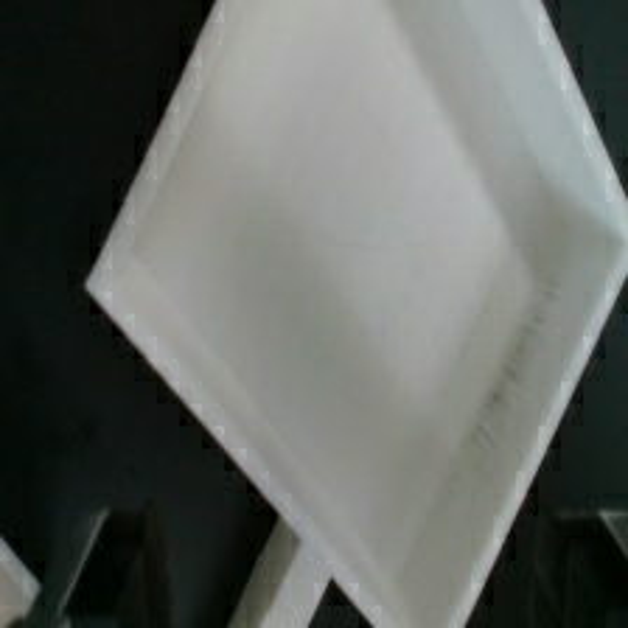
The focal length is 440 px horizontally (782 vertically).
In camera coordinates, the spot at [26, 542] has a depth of 8.3 inches.
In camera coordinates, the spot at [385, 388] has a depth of 8.4 inches.
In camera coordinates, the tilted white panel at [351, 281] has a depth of 8.1 inches.
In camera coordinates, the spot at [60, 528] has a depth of 8.4 inches.
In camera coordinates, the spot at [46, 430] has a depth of 8.2 inches.
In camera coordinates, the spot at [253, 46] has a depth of 7.2 inches.
